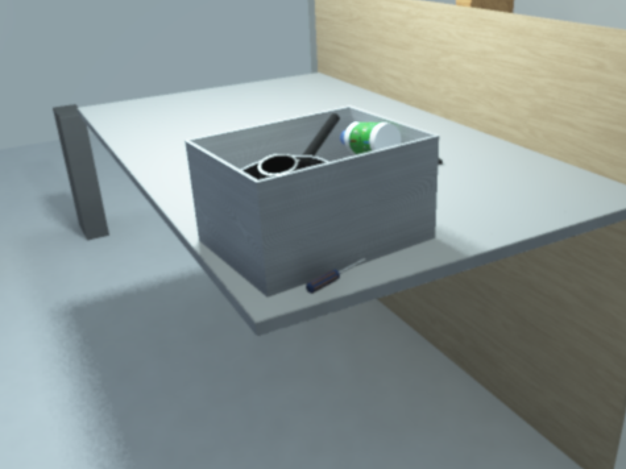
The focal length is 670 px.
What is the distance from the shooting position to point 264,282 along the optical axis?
1193 mm

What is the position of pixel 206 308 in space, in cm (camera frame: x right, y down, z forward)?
(-46.5, 32.6, 293.0)

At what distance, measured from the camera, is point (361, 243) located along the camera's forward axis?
127.9 centimetres

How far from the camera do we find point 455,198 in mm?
1576

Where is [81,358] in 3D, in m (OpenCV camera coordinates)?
(-0.905, 0.488, 2.634)

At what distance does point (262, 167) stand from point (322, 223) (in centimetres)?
19.0

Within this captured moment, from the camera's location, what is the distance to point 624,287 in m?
1.677

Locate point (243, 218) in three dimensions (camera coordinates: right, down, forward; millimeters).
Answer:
(-124, -29, 1195)

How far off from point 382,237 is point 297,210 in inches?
8.57

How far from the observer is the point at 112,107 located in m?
2.518

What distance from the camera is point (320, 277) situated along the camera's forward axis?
121.5cm

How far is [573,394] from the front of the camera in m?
1.931

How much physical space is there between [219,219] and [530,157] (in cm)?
94.9

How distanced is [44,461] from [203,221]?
123.4 cm

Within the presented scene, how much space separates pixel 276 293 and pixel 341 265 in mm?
145

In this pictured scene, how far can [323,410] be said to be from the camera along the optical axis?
2.278 metres

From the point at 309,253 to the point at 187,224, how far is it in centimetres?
40.4

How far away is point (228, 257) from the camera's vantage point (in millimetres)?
1309
